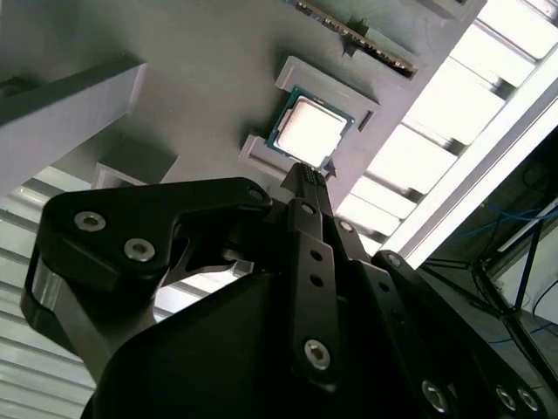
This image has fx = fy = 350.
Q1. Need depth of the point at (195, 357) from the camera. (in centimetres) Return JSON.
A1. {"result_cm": 6.1}

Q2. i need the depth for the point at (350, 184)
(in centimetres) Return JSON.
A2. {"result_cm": 22.2}

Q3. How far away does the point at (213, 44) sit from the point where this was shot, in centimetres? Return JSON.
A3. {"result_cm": 18.2}

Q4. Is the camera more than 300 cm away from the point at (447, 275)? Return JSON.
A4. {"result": false}

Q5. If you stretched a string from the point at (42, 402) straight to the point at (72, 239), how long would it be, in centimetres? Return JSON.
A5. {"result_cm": 45.8}

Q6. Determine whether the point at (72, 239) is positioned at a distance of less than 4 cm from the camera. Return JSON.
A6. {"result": false}

